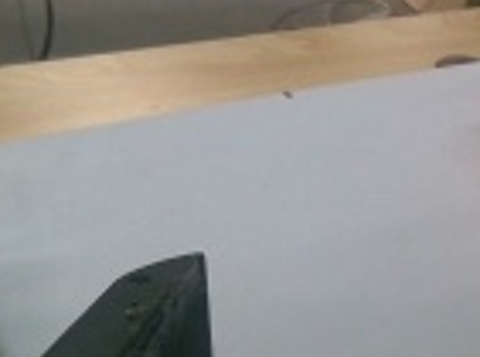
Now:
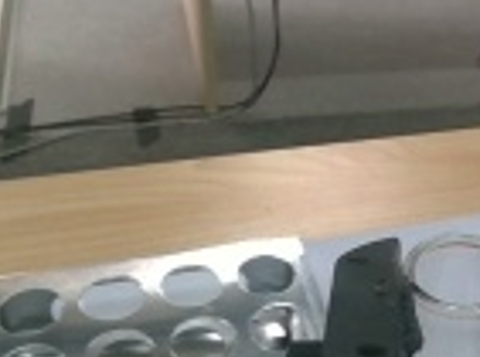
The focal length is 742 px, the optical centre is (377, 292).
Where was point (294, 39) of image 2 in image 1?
[76, 13]
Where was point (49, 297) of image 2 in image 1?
out of view
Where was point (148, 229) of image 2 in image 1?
out of view
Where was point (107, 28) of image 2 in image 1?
out of view
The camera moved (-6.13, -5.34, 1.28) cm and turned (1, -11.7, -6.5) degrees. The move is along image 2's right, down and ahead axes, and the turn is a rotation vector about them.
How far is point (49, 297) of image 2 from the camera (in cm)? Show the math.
In image 1: out of view, so can't triangulate
Depth ≈ 22.2 cm
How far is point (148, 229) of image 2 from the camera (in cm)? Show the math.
In image 1: out of view, so can't triangulate
Depth ≈ 38.2 cm
